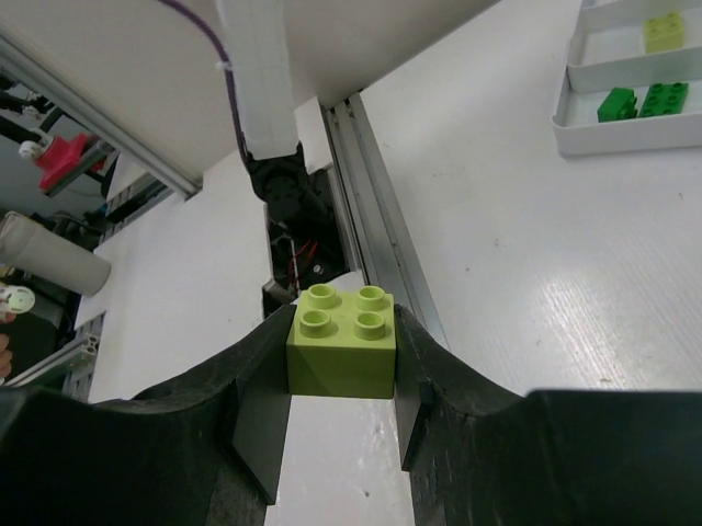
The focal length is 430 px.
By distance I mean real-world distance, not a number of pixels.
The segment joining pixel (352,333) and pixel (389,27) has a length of 69 cm.
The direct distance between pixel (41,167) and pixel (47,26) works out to 81 cm.
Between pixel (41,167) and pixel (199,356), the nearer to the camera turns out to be pixel (199,356).
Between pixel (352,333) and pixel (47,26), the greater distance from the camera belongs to pixel (47,26).
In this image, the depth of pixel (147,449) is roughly 5 cm.
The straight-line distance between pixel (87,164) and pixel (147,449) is 145 cm.
